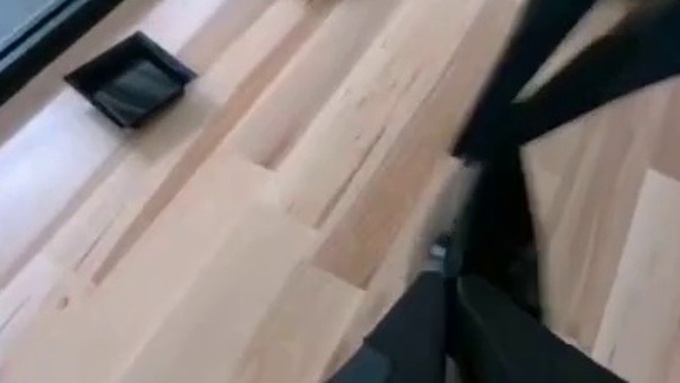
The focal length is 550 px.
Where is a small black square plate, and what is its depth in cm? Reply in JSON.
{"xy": [131, 79], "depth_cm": 37.3}
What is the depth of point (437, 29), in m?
0.434
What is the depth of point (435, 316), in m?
0.083
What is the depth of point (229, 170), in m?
0.351
